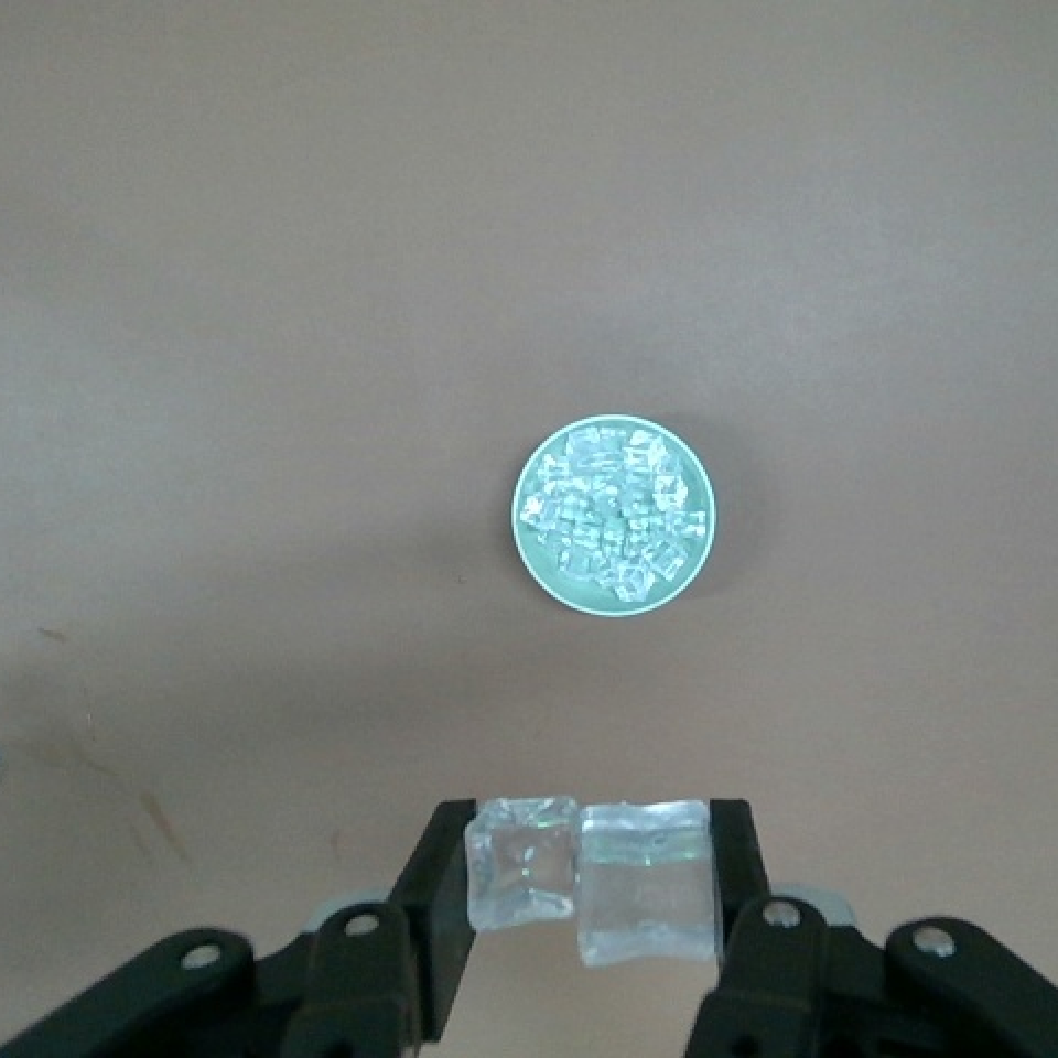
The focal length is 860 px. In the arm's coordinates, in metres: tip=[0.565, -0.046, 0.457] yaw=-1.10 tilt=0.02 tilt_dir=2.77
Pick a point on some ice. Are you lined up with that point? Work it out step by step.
Ice: at (519, 843)
Where the gripper would land: (592, 843)
Gap right in the picture ≈ -0.011 m
Gap up in the picture ≈ 0.010 m
Picture right, in the arm's axes = (cos(yaw), sin(yaw)) = (cos(-1.10), sin(-1.10)) = (0.454, -0.891)
Picture up, in the arm's axes = (-sin(yaw), cos(yaw)) = (0.891, 0.454)
Move = gap right × picture right + gap up × picture up = -0.011 × (0.454, -0.891) + 0.010 × (0.891, 0.454) = (0.004, 0.014) m
New position = tip + move = (0.565, -0.046) + (0.004, 0.014) = (0.569, -0.032) m
Length of the move = √(0.004² + 0.014²) = 0.015 m
Lined up (within 0.02 m)? 0.015 < 0.02, so yes
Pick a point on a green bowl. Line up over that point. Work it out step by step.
Green bowl: at (583, 596)
Where the gripper would land: (592, 843)
Gap right in the picture ≈ -0.036 m
Gap up in the picture ≈ -0.036 m (measured in the arm's xy plane; from this camera angle, the point appears above the landing spot)
Picture right, in the arm's axes = (cos(yaw), sin(yaw)) = (cos(-1.10), sin(-1.10)) = (0.454, -0.891)
Picture up, in the arm's axes = (-sin(yaw), cos(yaw)) = (0.891, 0.454)
Move = gap right × picture right + gap up × picture up = -0.036 × (0.454, -0.891) + (-0.036) × (0.891, 0.454) = (-0.048, 0.016) m
New position = tip + move = (0.565, -0.046) + (-0.048, 0.016) = (0.517, -0.030) m
Length of the move = √((-0.048)² + 0.016²) = 0.051 m
Lined up to begin with (within 0.02 m)? 0.051 ≥ 0.02, so no
